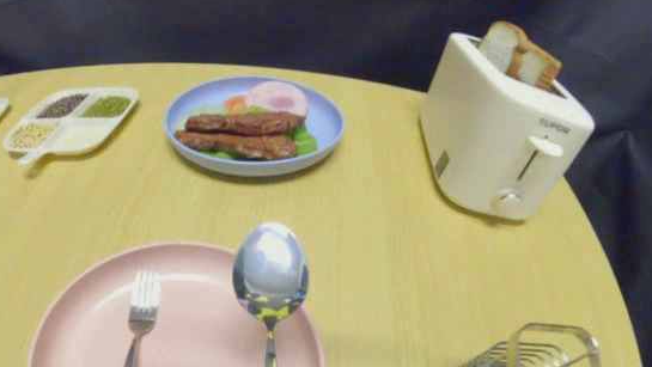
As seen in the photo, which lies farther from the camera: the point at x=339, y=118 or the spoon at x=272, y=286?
point at x=339, y=118
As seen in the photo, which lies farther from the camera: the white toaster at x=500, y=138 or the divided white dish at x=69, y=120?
divided white dish
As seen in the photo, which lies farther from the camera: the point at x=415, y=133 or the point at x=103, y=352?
point at x=415, y=133
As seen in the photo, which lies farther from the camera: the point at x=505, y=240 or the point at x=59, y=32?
point at x=59, y=32
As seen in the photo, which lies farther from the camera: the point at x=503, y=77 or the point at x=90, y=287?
point at x=503, y=77
